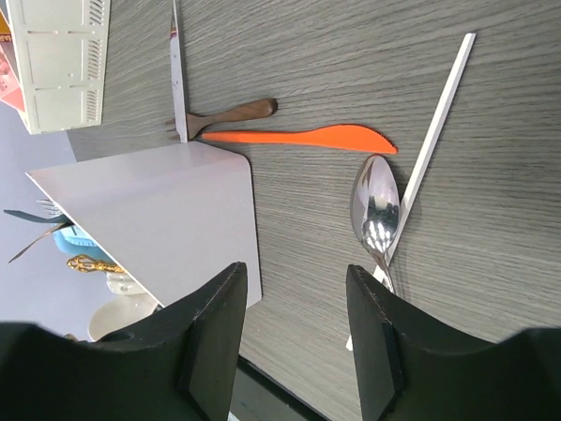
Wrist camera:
### What distance along the pointing axis separates the jaws from the white stick? [millimetres]
The white stick: 65 mm.

### Lateral offset direction of the white stick relative to the TCP: left or right?
Looks like right.

